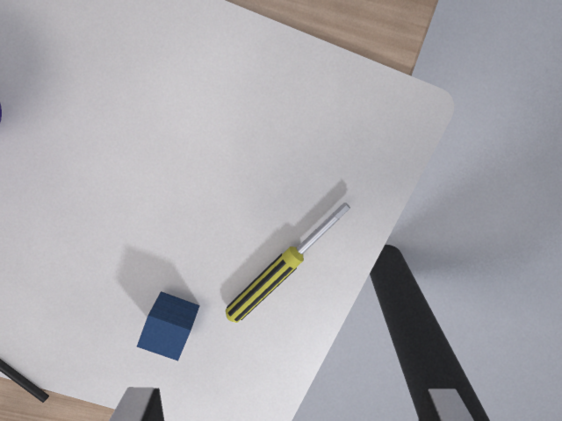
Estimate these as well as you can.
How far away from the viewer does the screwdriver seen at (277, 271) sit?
That's 10.1 inches.

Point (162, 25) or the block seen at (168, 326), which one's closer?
Point (162, 25) is in front.

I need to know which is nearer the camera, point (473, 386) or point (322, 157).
point (322, 157)

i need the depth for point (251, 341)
Close to 11.5 inches.

